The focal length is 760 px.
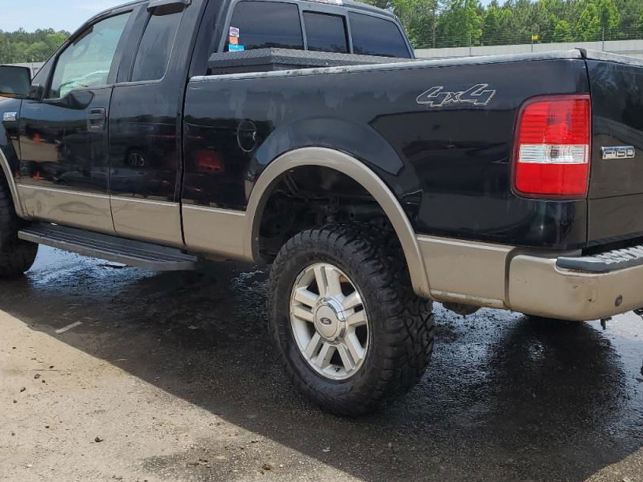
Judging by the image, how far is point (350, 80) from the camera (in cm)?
334

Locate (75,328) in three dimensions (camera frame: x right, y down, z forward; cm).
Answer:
(-160, 57, 509)

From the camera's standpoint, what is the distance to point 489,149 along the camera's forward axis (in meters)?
2.86

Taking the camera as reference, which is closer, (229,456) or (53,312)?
(229,456)

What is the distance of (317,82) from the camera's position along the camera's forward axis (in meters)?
3.49

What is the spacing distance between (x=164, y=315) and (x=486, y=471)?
2876 mm

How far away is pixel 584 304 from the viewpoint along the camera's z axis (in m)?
2.70

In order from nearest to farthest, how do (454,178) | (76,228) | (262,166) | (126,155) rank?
(454,178)
(262,166)
(126,155)
(76,228)

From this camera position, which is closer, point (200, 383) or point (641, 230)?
point (641, 230)

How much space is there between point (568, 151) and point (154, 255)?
2.66 metres

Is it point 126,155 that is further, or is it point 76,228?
point 76,228

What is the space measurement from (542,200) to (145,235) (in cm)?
269

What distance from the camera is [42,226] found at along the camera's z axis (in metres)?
5.83

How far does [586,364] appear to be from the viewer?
14.1 feet

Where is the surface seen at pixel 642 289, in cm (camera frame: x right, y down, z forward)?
(123, 18, 286)

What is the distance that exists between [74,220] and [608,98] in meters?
3.78

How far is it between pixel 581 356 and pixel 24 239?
4.06 m

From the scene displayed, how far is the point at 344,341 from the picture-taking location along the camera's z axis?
3.51 m

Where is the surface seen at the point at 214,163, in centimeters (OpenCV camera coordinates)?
(-57, -41, 407)

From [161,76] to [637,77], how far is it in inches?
108

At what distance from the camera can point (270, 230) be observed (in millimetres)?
4156

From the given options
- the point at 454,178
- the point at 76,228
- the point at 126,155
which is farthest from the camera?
the point at 76,228

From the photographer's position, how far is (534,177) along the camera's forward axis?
9.06 feet
